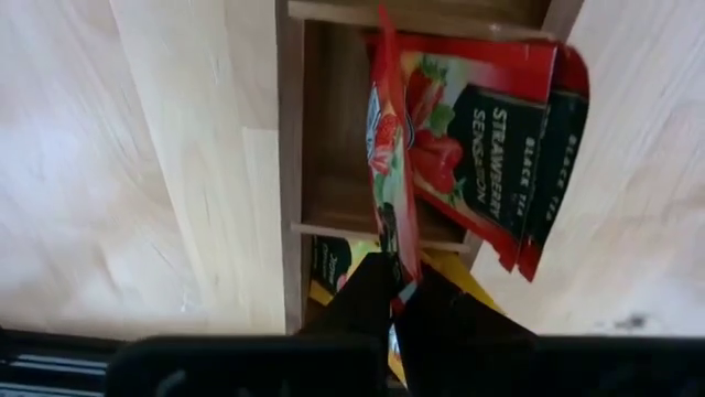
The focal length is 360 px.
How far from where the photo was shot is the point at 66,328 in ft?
0.969

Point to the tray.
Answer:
[294, 165]

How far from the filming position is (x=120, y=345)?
299 millimetres

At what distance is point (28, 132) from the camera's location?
0.179m

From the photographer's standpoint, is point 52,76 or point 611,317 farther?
point 611,317

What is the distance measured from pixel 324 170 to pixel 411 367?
103 millimetres

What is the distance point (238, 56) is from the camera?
14.7 centimetres

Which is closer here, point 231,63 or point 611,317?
point 231,63

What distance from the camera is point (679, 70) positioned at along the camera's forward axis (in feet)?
0.445

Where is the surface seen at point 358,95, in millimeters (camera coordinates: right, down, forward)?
(2, -43, 146)

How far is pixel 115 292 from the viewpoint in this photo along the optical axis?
0.850 feet

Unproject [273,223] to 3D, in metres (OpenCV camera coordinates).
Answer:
(-0.046, 0.013, 0.203)

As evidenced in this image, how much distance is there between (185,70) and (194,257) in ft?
0.403

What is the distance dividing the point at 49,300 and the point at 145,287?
0.092 m

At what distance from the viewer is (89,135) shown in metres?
0.177

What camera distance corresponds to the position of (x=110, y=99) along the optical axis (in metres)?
0.164

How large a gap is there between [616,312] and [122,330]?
14.46 inches

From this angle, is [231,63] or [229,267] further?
[229,267]
